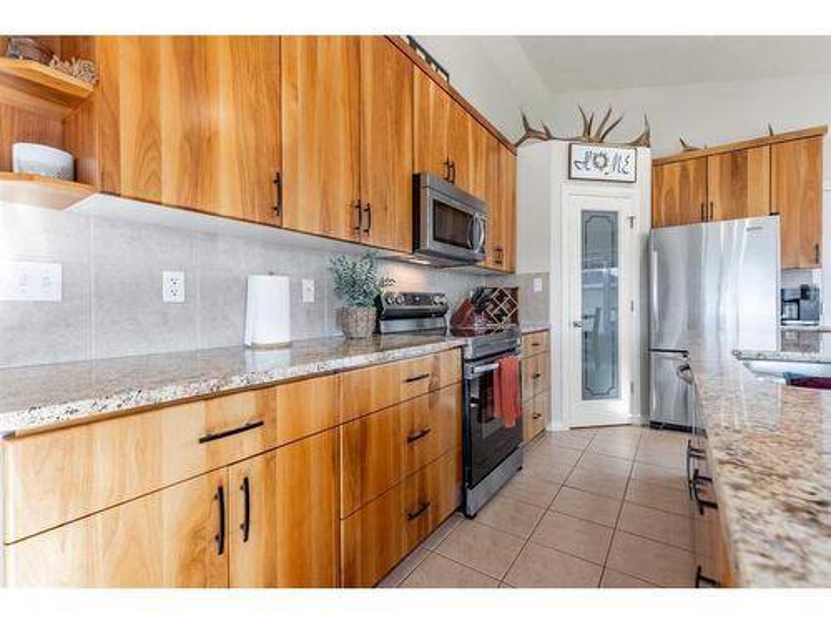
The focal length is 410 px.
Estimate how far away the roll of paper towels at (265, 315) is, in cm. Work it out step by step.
Edge pixels: (268, 274), (268, 347)
Real size ≈ 28.7 cm
Size in pixels = 347 - 274 = 73 px
Depth = focal length × real size / size in pixels = 410 × 28.7 / 73 = 161.2 cm
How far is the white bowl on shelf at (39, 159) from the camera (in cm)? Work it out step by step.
Edge pixels: (11, 156), (75, 165)
Real size ≈ 16.5 cm
Size in pixels = √((75 - 11)² + (165 - 156)²) = 65 px
Depth = focal length × real size / size in pixels = 410 × 16.5 / 65 = 104.1 cm
